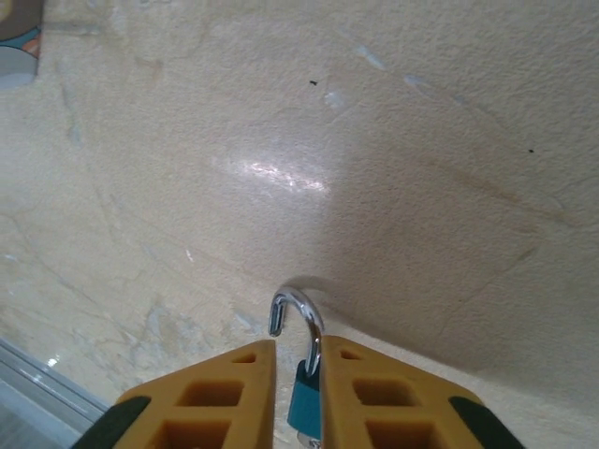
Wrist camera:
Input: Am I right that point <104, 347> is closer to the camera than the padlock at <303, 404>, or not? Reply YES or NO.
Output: NO
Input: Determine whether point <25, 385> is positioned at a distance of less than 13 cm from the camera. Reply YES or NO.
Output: NO
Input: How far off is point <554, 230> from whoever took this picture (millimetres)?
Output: roughly 66 mm
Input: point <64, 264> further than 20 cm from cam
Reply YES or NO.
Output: NO
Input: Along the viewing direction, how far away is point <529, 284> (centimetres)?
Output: roughly 7.3 cm
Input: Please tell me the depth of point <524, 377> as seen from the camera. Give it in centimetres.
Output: roughly 8.3 cm
